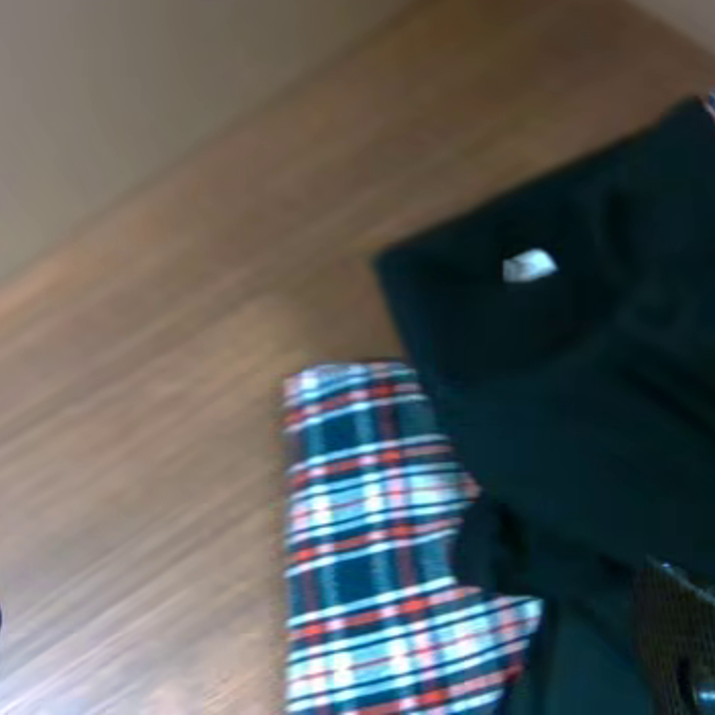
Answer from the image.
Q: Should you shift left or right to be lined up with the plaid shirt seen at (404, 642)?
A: right
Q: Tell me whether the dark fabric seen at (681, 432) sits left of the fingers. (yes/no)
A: no
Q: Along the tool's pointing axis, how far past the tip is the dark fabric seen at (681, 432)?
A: 16.8 cm
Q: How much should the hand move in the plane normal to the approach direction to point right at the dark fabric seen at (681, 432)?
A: right 14.9 cm, down 7.8 cm
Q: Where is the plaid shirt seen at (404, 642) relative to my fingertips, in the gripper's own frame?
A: right 3.3 cm, down 17.0 cm, forward 14.0 cm
